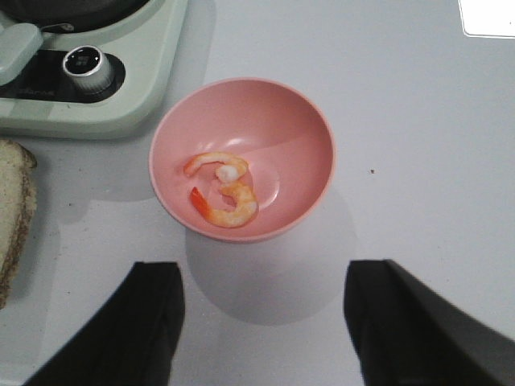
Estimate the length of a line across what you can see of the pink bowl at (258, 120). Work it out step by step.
Physical span ~ 13.3 cm
Edges: (150, 160), (334, 160)
Apparent span = 334 - 150 = 184 px
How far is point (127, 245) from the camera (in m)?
0.32
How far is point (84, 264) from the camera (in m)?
0.32
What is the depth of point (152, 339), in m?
0.08
